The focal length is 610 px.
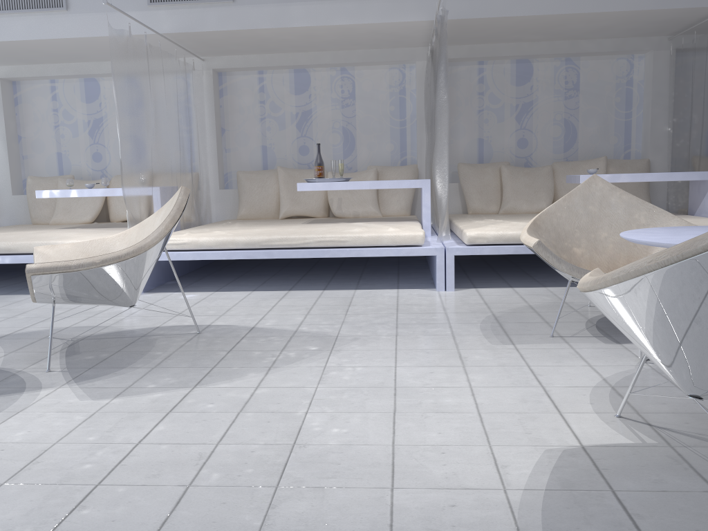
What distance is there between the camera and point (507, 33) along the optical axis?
540 centimetres

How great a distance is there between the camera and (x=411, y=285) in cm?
442

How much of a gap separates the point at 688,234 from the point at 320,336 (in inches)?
65.8

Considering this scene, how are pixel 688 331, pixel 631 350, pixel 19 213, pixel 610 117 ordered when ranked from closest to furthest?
pixel 688 331
pixel 631 350
pixel 610 117
pixel 19 213

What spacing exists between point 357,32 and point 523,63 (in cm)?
182

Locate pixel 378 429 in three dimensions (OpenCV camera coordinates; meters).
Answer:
(0.08, 0.51, 1.90)

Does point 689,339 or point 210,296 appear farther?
point 210,296

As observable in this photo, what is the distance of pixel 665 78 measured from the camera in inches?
226

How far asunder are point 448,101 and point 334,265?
1986 mm

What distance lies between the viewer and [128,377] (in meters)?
2.47

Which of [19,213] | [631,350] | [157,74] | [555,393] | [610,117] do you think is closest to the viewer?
[555,393]

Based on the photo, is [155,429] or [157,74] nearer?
[155,429]

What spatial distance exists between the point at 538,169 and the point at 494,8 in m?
1.65

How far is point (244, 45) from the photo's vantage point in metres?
5.60

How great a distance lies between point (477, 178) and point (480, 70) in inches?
43.0

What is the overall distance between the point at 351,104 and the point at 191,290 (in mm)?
2742

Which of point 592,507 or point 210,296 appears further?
point 210,296

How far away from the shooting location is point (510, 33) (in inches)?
213

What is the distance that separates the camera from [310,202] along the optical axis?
5.99 metres

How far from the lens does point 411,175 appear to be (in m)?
5.97

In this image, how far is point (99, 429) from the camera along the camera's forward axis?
1.96 metres

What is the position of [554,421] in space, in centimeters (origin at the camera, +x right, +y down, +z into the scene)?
(63, 49, 192)

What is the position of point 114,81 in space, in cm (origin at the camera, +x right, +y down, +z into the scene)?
(-161, -123, 411)
